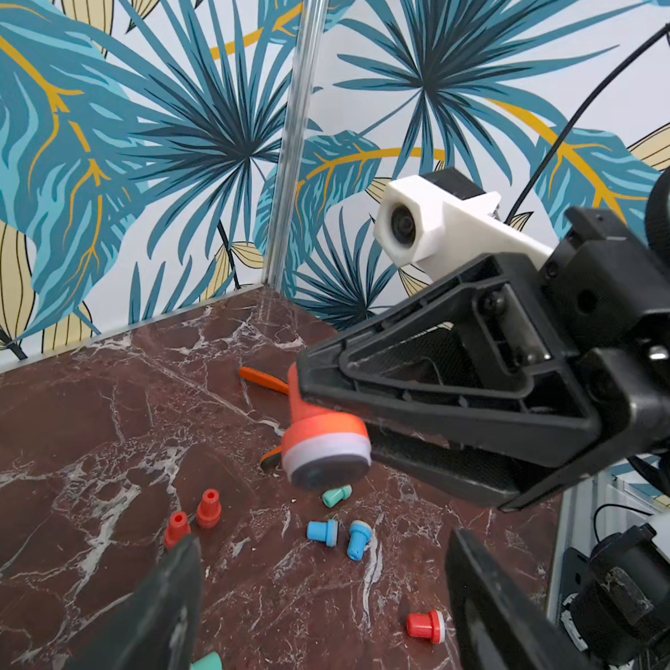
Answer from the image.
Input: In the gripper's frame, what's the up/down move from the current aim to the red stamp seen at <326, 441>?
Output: Up: 0.018 m.
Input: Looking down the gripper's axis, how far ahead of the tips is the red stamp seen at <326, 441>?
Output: 0.016 m.
